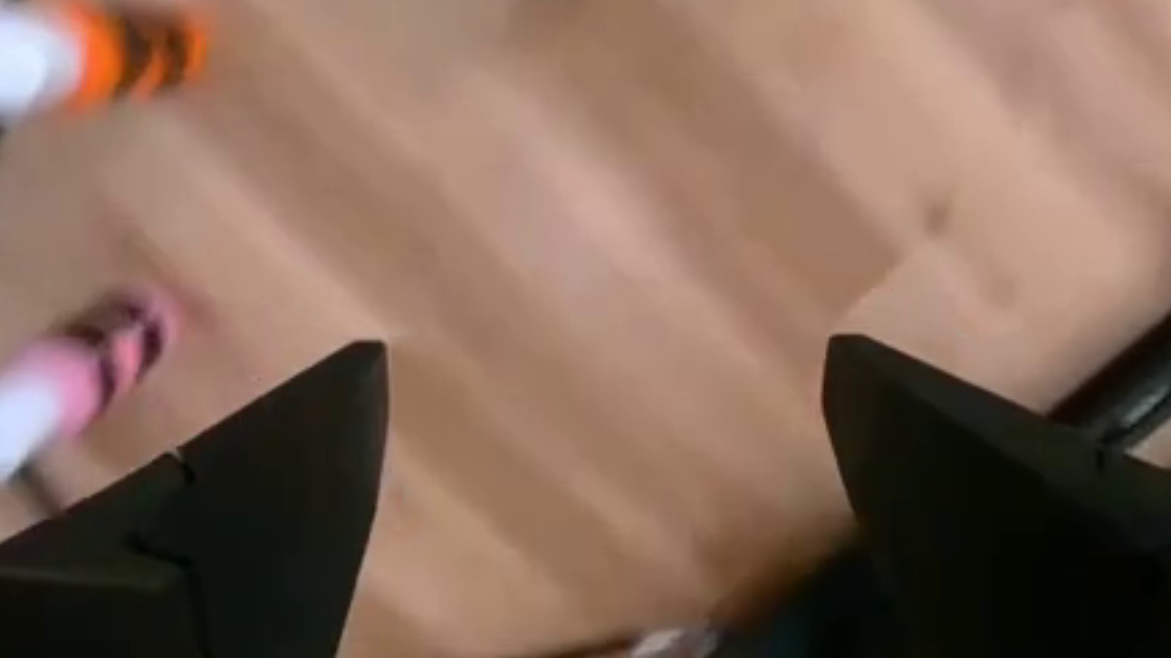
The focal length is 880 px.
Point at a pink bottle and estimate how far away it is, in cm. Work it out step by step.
Position in the image: (28, 406)
Endpoints: (33, 345), (85, 424)
Apparent size = √((85 - 33)² + (424 - 345)²) = 95 px
Actual size ≈ 3.0 cm
Distance from the camera = focal length × actual size / apparent size = 880 × 3.0 / 95 = 27.8 cm
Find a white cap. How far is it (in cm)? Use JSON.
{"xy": [12, 58], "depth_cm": 22.7}
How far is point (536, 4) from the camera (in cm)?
31.5
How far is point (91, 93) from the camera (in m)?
0.254
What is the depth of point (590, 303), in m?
0.338
